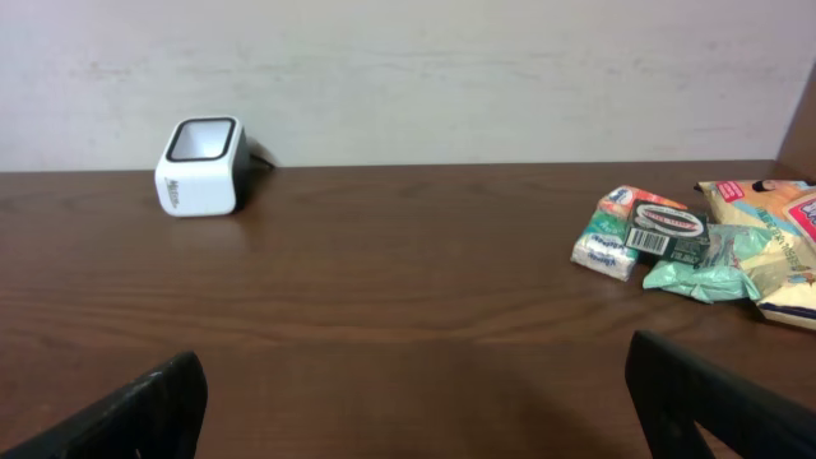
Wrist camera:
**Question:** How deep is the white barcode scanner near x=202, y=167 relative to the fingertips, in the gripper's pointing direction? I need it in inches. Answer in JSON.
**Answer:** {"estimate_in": 14.9}

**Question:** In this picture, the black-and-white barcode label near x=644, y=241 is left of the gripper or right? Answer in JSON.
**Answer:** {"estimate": "right"}

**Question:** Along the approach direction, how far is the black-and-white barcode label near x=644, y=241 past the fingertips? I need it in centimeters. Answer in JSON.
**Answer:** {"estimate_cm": 26.1}

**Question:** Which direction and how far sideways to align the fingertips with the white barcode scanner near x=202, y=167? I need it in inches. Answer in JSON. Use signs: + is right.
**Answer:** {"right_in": -9.1}

